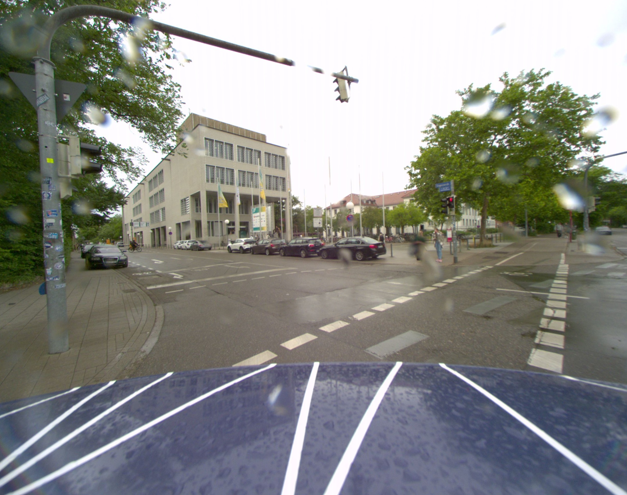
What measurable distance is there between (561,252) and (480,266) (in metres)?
8.11

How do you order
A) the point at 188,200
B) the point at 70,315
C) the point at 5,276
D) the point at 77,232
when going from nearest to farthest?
the point at 70,315 → the point at 5,276 → the point at 77,232 → the point at 188,200

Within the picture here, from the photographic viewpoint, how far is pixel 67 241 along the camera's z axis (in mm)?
14749

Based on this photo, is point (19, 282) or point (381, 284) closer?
point (381, 284)

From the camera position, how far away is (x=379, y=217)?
39.1 metres

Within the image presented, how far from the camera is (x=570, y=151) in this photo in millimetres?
15604

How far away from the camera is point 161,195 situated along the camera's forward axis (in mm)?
55875

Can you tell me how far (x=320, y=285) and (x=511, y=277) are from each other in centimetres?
624

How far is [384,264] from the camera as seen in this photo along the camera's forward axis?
13199 mm

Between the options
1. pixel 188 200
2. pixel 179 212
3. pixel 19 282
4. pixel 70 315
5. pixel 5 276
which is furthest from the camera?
pixel 179 212

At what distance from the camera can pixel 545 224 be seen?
45388 mm

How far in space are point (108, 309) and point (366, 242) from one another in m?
11.8

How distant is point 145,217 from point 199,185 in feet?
142

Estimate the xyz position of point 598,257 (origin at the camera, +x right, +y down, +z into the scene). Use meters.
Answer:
(14.18, 0.48, 11.99)

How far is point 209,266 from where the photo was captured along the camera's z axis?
14769 mm

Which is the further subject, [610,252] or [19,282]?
[610,252]

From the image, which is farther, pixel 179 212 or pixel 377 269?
pixel 179 212

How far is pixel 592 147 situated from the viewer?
12842 millimetres

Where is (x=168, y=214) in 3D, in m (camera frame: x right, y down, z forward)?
(-30.84, -7.09, 52.16)

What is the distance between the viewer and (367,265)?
503 inches

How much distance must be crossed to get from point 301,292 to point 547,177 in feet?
61.6

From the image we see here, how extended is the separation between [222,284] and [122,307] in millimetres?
3068

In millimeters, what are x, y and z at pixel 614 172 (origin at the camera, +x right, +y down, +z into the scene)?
(68299, -16988, 53963)
